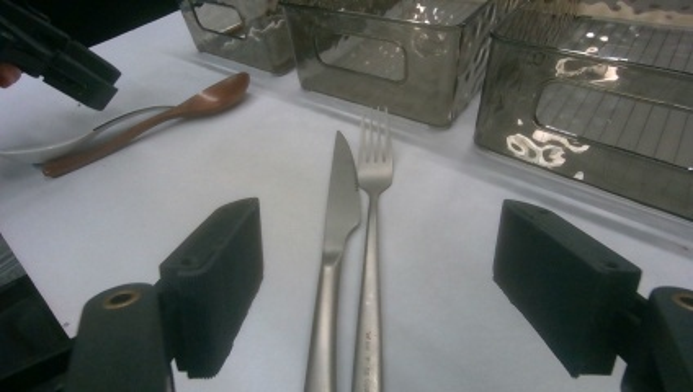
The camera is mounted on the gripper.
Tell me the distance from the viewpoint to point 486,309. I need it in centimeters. 17.0
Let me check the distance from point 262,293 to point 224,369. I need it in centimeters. 4.0
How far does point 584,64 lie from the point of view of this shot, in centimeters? 17.1
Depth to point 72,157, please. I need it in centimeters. 28.9
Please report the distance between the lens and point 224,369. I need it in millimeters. 164
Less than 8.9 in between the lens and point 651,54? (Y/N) N.
